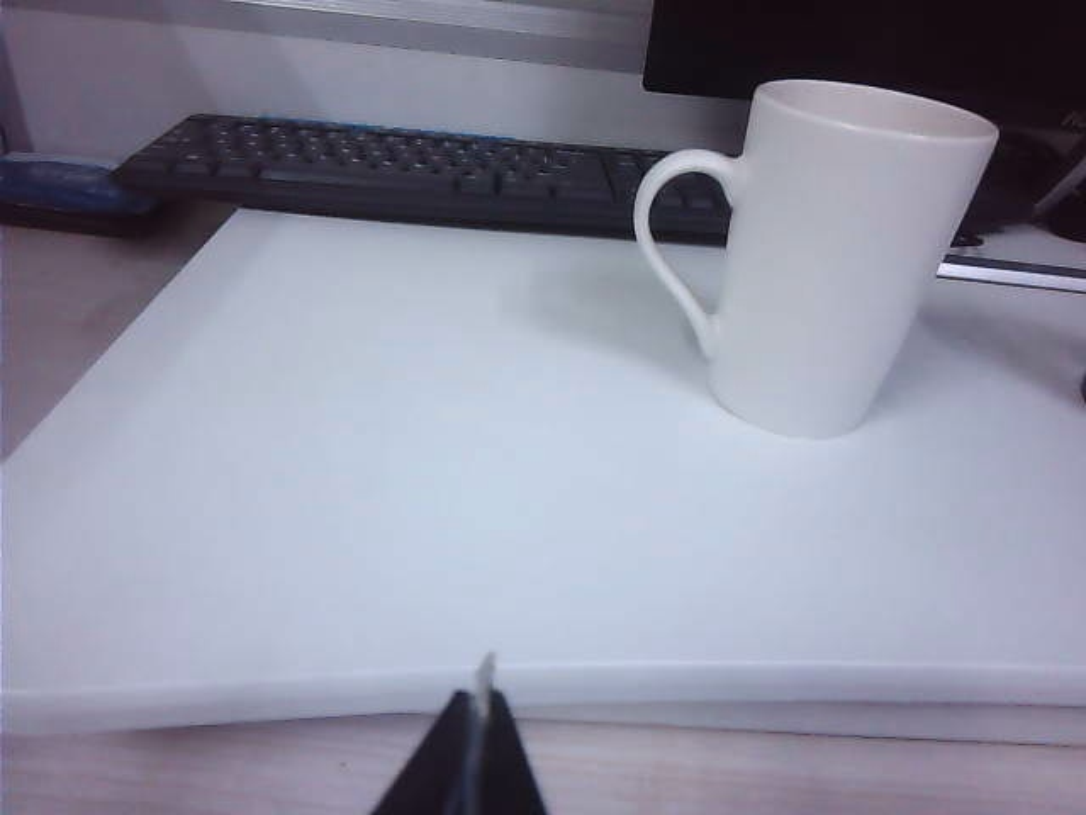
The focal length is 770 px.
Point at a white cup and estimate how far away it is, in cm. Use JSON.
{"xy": [850, 185], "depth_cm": 24.2}
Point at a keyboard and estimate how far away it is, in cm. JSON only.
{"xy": [323, 168], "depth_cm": 46.3}
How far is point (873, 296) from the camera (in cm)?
26.6
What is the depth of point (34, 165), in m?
0.539
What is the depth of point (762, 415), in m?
0.318
